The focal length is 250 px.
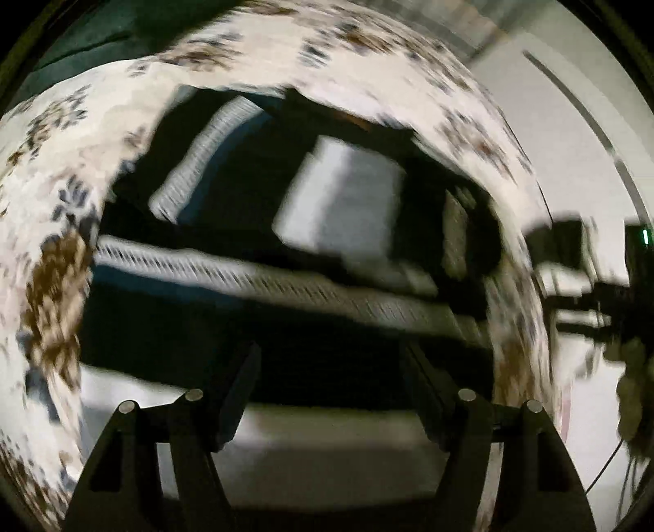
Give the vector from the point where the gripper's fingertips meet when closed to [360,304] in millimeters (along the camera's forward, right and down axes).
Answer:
(92, 30, -11)

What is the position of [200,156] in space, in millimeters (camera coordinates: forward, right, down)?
(209, -130, -125)

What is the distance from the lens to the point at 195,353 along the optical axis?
166mm

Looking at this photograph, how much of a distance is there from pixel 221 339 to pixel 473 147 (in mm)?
515

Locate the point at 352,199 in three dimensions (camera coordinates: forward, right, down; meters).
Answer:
(0.250, 0.026, -0.082)

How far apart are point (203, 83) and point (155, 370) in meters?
0.375

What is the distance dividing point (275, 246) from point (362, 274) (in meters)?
0.083

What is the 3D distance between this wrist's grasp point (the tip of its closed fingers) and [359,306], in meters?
0.097

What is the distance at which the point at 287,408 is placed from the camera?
0.579 feet

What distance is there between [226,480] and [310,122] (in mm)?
383

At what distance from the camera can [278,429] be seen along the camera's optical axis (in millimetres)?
168

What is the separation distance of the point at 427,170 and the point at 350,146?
11.4 centimetres

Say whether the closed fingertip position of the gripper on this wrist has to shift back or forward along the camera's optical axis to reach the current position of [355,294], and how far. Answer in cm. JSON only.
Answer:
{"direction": "forward", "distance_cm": 9.4}

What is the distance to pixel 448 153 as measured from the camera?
34.4 cm

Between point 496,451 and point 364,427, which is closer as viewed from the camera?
point 364,427

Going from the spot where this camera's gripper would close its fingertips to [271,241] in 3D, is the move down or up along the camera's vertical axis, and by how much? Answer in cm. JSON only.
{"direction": "up", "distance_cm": 6.7}

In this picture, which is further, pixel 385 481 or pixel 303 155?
pixel 303 155

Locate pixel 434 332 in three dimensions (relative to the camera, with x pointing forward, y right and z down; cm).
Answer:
(23.8, 11.0, 5.6)

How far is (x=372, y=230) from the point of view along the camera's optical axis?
0.812 feet

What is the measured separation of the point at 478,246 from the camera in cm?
27.9

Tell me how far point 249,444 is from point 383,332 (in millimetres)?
151

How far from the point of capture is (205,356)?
0.551 feet

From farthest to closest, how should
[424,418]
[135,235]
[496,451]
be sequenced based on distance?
[496,451], [135,235], [424,418]

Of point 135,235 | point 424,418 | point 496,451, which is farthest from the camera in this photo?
point 496,451

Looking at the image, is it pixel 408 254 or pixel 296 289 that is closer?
pixel 296 289

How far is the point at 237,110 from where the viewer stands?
9.35 inches

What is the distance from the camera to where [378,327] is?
220 mm
